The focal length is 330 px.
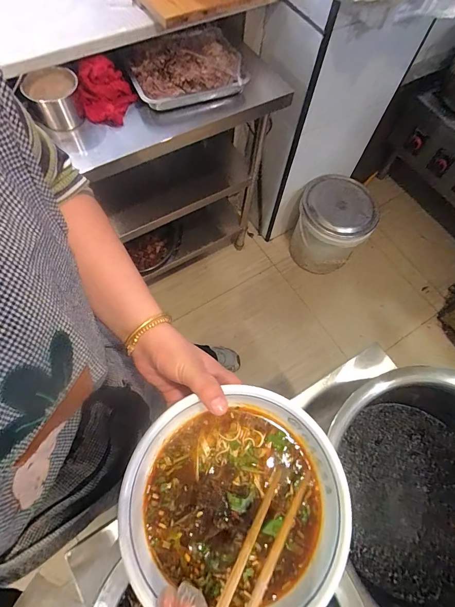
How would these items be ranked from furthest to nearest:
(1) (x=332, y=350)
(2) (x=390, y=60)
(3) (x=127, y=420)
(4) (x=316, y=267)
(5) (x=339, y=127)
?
(4) (x=316, y=267)
(1) (x=332, y=350)
(5) (x=339, y=127)
(2) (x=390, y=60)
(3) (x=127, y=420)

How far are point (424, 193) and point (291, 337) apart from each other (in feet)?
2.96

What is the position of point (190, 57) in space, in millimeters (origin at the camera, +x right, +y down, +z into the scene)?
(-94, -620, 840)

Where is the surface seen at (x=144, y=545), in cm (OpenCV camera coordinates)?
(-7.2, 20.8, 28.6)

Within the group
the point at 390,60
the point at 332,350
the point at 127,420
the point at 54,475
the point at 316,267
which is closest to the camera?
the point at 54,475

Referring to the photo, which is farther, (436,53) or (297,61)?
(436,53)

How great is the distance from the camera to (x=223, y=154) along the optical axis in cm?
117.1

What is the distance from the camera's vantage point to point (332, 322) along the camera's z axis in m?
1.60

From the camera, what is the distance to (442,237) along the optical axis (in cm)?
146.1

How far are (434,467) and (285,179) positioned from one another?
3.770 feet

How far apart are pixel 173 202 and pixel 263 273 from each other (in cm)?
58.3

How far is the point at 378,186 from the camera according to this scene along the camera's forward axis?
1619 mm

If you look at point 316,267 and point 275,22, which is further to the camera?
point 316,267

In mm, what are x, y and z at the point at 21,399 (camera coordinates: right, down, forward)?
(-124, 57, 200)

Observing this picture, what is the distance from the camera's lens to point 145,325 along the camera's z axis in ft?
1.12

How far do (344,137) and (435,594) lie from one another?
1.21m

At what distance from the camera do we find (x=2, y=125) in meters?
0.20

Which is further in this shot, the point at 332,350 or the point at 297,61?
the point at 332,350

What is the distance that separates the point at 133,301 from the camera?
0.35 metres

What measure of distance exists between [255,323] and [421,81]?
1.09 metres

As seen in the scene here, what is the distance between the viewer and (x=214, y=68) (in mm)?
823

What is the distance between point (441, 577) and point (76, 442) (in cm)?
48.1

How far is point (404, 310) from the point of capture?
1420mm
